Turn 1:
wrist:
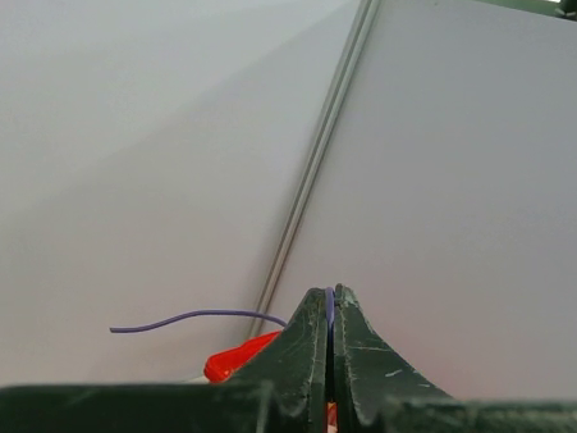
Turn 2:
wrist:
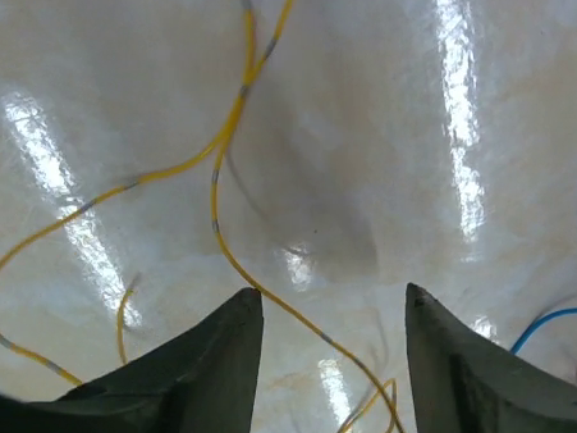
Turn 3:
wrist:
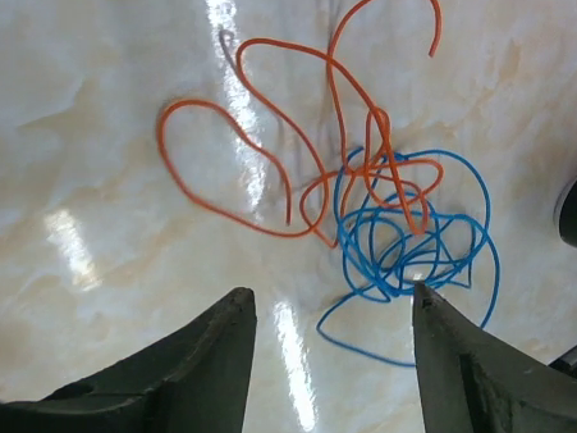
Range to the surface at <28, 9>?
15.5 cm

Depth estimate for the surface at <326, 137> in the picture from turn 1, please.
111.2 cm

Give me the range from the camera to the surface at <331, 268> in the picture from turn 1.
109.7 cm

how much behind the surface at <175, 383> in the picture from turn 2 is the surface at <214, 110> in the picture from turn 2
6.1 cm

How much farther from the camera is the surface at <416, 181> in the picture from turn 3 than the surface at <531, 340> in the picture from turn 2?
7.6 cm

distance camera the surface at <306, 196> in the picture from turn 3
22.7 cm

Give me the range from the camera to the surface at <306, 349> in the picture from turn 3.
26.5 cm

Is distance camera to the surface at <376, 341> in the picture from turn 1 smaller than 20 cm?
yes

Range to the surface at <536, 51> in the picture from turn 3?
26.6 cm

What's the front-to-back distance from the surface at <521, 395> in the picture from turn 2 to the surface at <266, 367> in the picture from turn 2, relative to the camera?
11.1 cm

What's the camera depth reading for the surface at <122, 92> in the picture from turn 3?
17.6 cm

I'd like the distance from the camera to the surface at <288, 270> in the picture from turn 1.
117.4 cm

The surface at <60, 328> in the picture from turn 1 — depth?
84.8 cm

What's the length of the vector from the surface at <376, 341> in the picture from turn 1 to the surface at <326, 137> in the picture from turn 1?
103.6 cm

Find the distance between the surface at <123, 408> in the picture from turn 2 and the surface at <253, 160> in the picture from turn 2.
9.3 cm

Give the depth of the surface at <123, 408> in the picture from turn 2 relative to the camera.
6.2 cm

